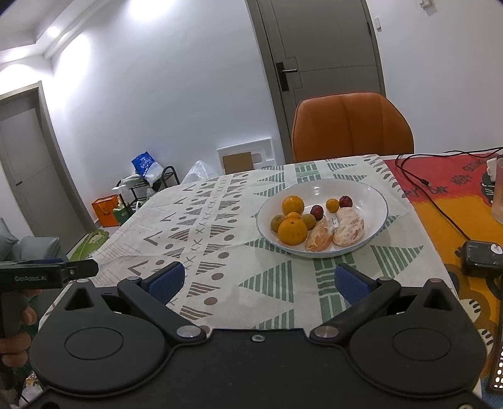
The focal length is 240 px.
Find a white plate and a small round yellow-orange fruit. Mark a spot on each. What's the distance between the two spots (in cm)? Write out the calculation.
White plate: pixel (369, 202), depth ≈ 35.8 cm
Small round yellow-orange fruit: pixel (292, 232), depth ≈ 33.5 cm
Offset across the image ≈ 14.2 cm
Depth offset = 35.8 - 33.5 = 2.3 cm
Straight-line distance = √(offset across the image² + depth offset²) = √(14.2² + 2.3²) = 14.4 cm
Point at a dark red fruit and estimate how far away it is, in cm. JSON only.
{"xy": [317, 210], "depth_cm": 37.7}
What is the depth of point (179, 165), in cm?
204.4
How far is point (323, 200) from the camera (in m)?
0.423
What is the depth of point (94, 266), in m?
0.202
